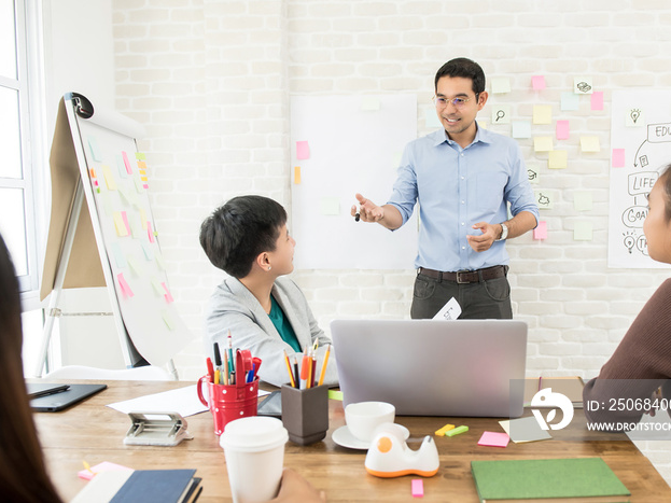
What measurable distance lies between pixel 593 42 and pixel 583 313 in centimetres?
149

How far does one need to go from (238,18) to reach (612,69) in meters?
2.05

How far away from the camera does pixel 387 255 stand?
10.8ft

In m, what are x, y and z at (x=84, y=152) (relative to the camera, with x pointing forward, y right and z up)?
(2.09, -0.91, 0.36)

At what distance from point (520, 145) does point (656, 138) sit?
718 millimetres

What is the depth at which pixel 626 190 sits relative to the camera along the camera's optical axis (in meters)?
3.13

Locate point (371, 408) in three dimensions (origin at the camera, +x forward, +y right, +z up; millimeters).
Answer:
(1158, 72, -317)

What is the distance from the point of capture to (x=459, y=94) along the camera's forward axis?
2649mm

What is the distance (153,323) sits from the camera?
2296mm

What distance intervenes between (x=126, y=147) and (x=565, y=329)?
8.14 ft

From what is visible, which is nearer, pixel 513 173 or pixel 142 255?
pixel 142 255

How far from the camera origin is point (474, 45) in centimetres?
316

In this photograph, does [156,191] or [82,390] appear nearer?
[82,390]

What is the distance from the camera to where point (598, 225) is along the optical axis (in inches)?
125

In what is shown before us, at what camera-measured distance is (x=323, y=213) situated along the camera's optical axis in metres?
3.31

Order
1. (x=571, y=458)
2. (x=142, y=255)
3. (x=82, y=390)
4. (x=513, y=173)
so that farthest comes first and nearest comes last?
(x=513, y=173)
(x=142, y=255)
(x=82, y=390)
(x=571, y=458)

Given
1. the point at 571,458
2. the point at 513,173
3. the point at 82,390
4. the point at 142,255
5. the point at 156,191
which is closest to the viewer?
the point at 571,458

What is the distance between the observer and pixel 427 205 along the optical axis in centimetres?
288

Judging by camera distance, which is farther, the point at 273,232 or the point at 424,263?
the point at 424,263

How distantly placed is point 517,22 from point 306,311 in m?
2.16

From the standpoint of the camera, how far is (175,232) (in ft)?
11.2

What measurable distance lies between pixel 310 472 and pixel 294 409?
14 cm

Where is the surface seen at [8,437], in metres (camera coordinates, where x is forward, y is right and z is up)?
(0.50, -0.28, -0.16)
